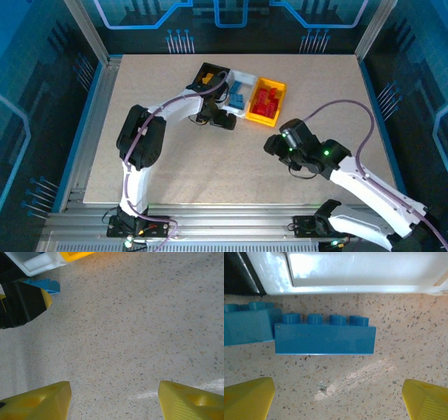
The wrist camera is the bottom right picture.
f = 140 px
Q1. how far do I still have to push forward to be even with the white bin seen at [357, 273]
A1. 1.3 cm

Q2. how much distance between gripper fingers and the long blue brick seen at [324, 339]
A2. 3.3 cm

